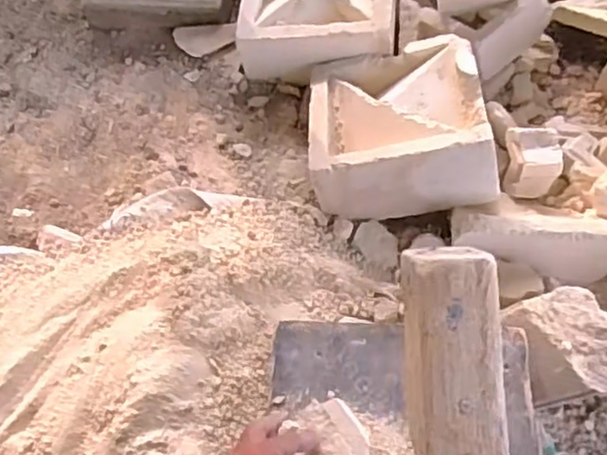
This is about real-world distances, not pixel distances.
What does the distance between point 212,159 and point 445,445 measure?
1.757 ft

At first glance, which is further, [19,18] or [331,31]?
[19,18]

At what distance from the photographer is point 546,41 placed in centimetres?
91.6

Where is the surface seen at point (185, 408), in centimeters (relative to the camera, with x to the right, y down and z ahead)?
(-11.3, 17.4, 62.2)

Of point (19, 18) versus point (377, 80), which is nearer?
point (377, 80)

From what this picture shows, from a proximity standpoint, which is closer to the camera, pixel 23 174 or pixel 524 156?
pixel 524 156

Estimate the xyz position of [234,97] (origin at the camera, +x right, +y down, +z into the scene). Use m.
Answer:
(-0.094, -0.178, 0.891)

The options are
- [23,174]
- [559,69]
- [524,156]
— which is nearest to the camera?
[524,156]

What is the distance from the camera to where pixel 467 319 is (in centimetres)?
37.9

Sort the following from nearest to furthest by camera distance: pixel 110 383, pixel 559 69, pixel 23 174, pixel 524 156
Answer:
1. pixel 110 383
2. pixel 524 156
3. pixel 23 174
4. pixel 559 69

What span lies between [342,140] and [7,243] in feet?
1.423

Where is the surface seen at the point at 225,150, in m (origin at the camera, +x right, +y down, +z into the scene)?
(-0.100, -0.099, 0.842)

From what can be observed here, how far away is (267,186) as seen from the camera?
81.2 centimetres

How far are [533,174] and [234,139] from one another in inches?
14.45

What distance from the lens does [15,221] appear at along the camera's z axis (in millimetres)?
810

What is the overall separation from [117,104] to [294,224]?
32.4cm

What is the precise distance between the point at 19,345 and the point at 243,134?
0.384 metres

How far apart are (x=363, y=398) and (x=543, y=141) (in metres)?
0.365

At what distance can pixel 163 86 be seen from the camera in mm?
910

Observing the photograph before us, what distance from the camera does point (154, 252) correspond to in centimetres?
72.1

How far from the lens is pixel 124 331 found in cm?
65.7

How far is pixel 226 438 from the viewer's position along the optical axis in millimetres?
619

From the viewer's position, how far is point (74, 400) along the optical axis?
2.025 feet
